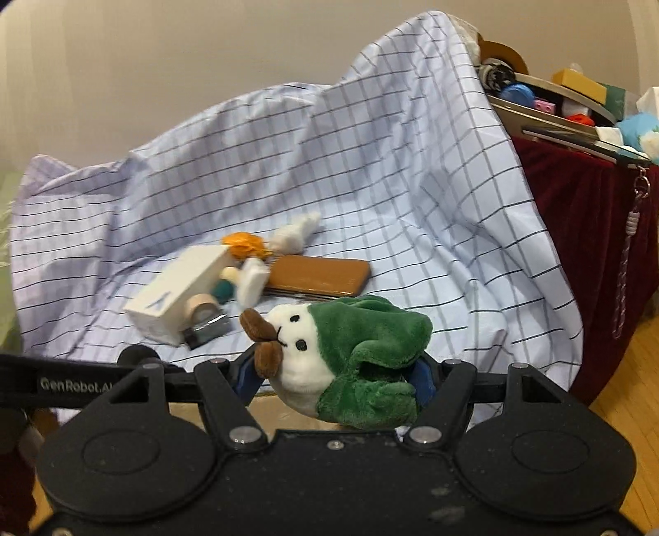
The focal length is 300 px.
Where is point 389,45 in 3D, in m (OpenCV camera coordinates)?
(0.097, -0.431, 0.468)

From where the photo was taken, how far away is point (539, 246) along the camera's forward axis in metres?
0.261

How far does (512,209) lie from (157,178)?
0.612 metres

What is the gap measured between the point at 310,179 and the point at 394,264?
0.257 metres

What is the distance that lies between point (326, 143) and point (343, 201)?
0.117 m

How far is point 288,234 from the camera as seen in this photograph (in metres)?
0.480

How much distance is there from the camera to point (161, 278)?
0.421 meters

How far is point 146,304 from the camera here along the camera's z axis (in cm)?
36.7

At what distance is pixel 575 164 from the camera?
214 millimetres

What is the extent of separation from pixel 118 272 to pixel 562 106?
34.73 inches

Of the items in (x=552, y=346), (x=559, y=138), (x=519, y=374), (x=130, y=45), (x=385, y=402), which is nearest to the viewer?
(x=519, y=374)

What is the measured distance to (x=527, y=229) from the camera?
27.3 cm

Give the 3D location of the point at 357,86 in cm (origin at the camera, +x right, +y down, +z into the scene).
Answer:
(3.5, -33.3, 48.3)

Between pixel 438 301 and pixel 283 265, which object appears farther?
pixel 283 265

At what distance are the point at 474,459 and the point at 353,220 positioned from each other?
54.1 centimetres

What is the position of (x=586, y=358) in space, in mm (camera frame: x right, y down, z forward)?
(298, 104, 270)

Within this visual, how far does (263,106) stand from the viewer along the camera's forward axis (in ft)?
1.733

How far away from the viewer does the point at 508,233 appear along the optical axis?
0.291 m

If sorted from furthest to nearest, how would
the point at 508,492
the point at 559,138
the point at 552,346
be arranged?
the point at 552,346 > the point at 559,138 > the point at 508,492

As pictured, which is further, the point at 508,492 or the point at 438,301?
the point at 438,301

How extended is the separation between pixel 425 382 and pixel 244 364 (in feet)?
0.216

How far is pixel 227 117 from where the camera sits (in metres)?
0.536

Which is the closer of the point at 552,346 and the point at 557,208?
the point at 557,208
